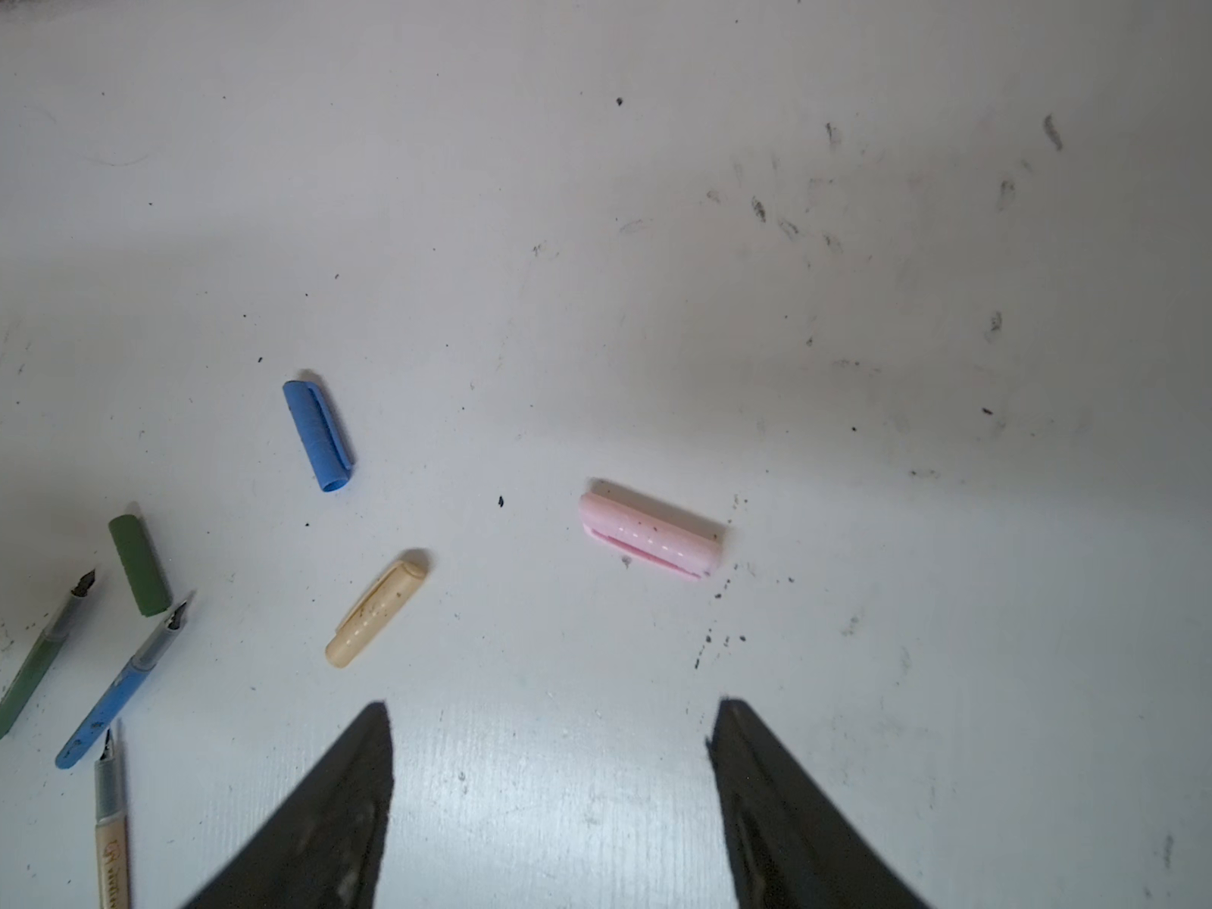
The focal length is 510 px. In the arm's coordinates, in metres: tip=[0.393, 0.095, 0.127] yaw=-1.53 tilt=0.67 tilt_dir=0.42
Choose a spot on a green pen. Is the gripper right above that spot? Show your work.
Green pen: pixel (53, 635)
Where the gripper would land: (629, 615)
Gap right in the picture ≈ -0.336 m
Gap up in the picture ≈ -0.024 m
Picture right, in the arm's axes = (cos(yaw), sin(yaw)) = (cos(-1.53), sin(-1.53)) = (0.041, -0.999)
Picture up, in the arm's axes = (-sin(yaw), cos(yaw)) = (0.999, 0.041)
Move = gap right × picture right + gap up × picture up = -0.336 × (0.041, -0.999) + (-0.024) × (0.999, 0.041) = (-0.038, 0.335) m
Target = tip + move = (0.393, 0.095) + (-0.038, 0.335) = (0.355, 0.430) m
Length of the move = √((-0.038)² + 0.335²) = 0.337 m
Lined up (within 0.02 m)? 0.337 ≥ 0.02, so no
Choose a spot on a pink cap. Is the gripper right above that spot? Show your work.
Pink cap: pixel (619, 525)
Where the gripper would land: (629, 615)
Gap right in the picture ≈ -0.003 m
Gap up in the picture ≈ 0.034 m
Picture right, in the arm's axes = (cos(yaw), sin(yaw)) = (cos(-1.53), sin(-1.53)) = (0.041, -0.999)
Picture up, in the arm's axes = (-sin(yaw), cos(yaw)) = (0.999, 0.041)
Move = gap right × picture right + gap up × picture up = -0.003 × (0.041, -0.999) + 0.034 × (0.999, 0.041) = (0.034, 0.004) m
Target = tip + move = (0.393, 0.095) + (0.034, 0.004) = (0.427, 0.099) m
Length of the move = √(0.034² + 0.004²) = 0.034 m
Lined up (within 0.02 m)? 0.034 ≥ 0.02, so no
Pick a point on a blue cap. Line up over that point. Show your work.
Blue cap: pixel (316, 424)
Where the gripper would land: (629, 615)
Gap right in the picture ≈ -0.153 m
Gap up in the picture ≈ 0.081 m
Picture right, in the arm's axes = (cos(yaw), sin(yaw)) = (cos(-1.53), sin(-1.53)) = (0.041, -0.999)
Picture up, in the arm's axes = (-sin(yaw), cos(yaw)) = (0.999, 0.041)
Move = gap right × picture right + gap up × picture up = -0.153 × (0.041, -0.999) + 0.081 × (0.999, 0.041) = (0.075, 0.156) m
Target = tip + move = (0.393, 0.095) + (0.075, 0.156) = (0.468, 0.251) m
Length of the move = √(0.075² + 0.156²) = 0.173 m
Lined up to begin with (within 0.02 m)? 0.173 ≥ 0.02, so no
